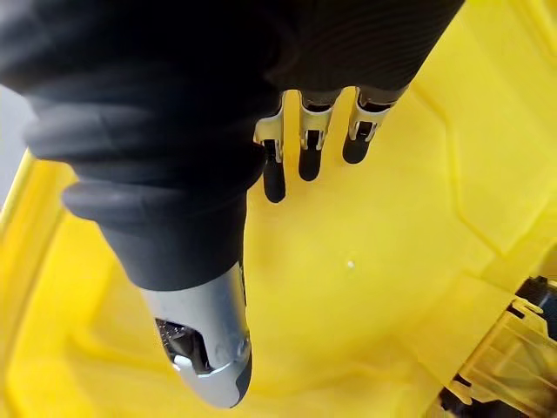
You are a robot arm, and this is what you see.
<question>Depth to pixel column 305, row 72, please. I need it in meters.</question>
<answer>0.067 m.</answer>
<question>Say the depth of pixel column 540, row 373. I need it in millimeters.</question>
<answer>180 mm.</answer>
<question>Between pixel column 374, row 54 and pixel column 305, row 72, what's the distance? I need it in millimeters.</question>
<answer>17 mm.</answer>
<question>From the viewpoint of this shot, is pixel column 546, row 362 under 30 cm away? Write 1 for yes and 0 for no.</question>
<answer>1</answer>
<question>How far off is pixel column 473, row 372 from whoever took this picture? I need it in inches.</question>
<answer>7.9 in.</answer>
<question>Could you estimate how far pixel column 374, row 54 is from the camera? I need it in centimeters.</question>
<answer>6.6 cm.</answer>
